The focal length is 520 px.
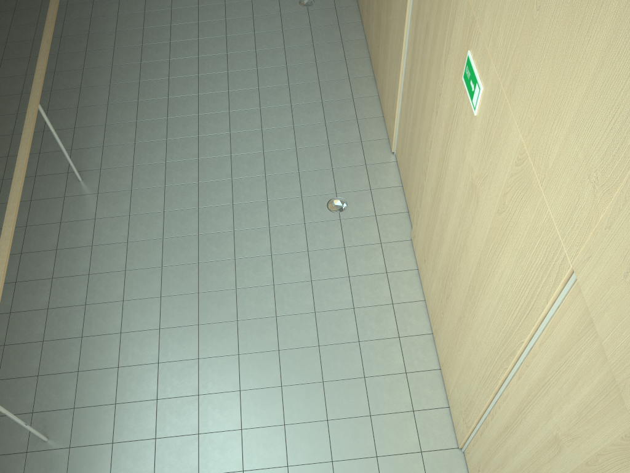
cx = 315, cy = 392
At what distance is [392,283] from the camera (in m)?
4.41

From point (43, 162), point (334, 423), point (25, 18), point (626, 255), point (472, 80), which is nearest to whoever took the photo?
point (626, 255)

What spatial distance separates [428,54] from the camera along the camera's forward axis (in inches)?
141

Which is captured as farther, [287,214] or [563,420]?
[287,214]

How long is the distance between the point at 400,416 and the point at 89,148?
4171 mm

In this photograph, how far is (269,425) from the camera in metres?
3.91

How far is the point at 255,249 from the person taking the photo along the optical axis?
4.63 meters

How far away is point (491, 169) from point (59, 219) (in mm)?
4026

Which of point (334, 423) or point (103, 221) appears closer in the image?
point (334, 423)

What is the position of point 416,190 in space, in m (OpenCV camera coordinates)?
(0.84, -1.68, 4.32)

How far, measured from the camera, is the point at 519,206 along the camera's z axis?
231 cm

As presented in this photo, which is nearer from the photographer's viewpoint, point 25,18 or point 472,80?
point 472,80

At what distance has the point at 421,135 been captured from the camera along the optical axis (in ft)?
13.1

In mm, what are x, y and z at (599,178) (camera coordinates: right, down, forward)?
(918, -691, 1687)

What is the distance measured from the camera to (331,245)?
15.1 ft

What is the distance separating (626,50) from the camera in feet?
4.89

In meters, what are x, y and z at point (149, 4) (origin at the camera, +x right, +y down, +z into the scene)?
(-2.00, -4.70, 6.32)

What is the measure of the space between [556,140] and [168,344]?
316 cm

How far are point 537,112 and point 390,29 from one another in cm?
323

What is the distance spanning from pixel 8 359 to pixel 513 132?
3996 mm

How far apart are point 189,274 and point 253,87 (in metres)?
2.49

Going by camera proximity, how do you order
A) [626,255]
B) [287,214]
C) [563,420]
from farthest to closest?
1. [287,214]
2. [563,420]
3. [626,255]

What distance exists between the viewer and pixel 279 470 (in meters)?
3.76
